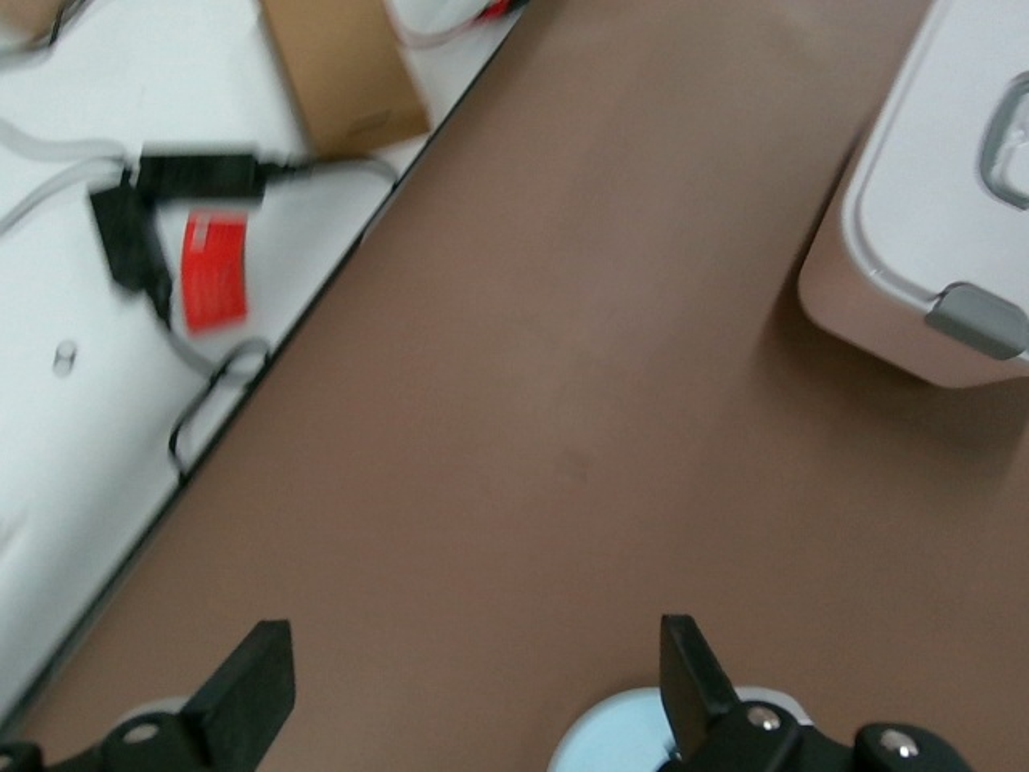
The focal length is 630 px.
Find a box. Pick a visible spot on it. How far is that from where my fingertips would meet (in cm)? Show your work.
Where the fingertips would meet: at (480, 628), depth ≈ 16.4 cm
Box: at (912, 274), depth ≈ 43.7 cm
Forward = object depth − fingertip depth = 43.7 − 16.4 = 27.3 cm
Right of the fingertips ≈ 28.8 cm
Down from the fingertips ≈ -14.6 cm
Straight-line distance = √(forward² + right² + down²) = √(27.3² + 28.8² + (-14.6)²) = 42.3 cm
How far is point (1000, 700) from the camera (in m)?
0.523
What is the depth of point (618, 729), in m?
0.506
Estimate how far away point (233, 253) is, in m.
0.560
